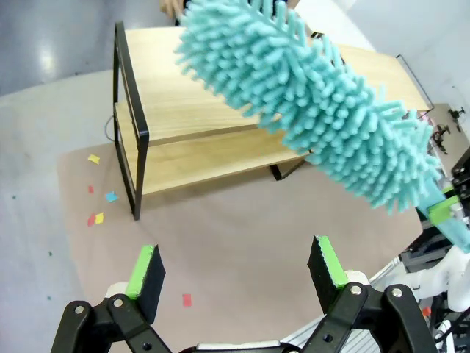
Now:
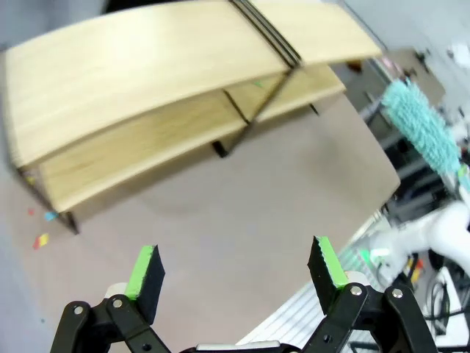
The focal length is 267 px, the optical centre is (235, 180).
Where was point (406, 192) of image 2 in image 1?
[421, 246]
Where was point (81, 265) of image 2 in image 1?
[134, 251]
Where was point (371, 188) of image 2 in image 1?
[397, 232]
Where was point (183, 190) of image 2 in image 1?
[241, 202]
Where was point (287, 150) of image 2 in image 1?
[333, 184]
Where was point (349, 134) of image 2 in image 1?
hidden
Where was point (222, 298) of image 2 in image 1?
[258, 306]
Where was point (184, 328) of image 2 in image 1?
[219, 327]
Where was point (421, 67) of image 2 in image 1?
[454, 125]
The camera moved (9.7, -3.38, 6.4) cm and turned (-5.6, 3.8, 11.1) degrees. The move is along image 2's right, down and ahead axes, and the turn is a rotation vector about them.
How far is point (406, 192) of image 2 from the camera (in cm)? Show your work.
In image 1: (421, 246)
Lens distortion: too large to triangulate
Depth ~ 189.9 cm
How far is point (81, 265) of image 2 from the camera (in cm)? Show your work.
In image 1: (134, 251)
Lens distortion: too large to triangulate
Depth ~ 48.3 cm
